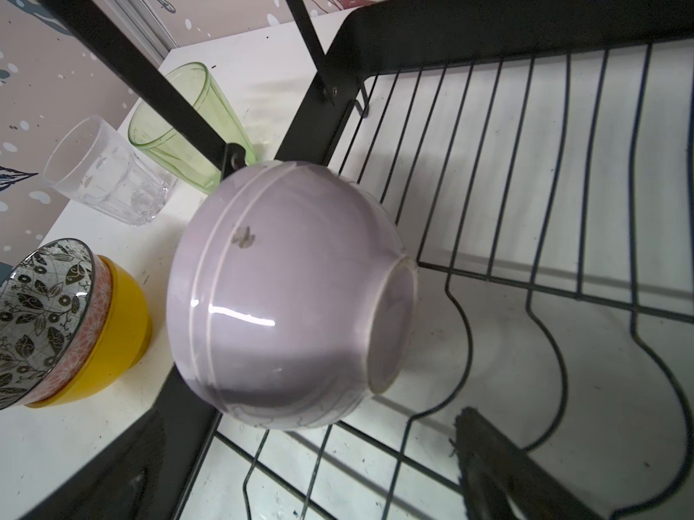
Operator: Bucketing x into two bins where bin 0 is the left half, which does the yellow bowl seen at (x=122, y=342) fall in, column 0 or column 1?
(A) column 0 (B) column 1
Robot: (A) column 0
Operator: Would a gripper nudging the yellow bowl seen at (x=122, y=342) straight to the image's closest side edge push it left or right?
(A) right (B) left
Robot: (B) left
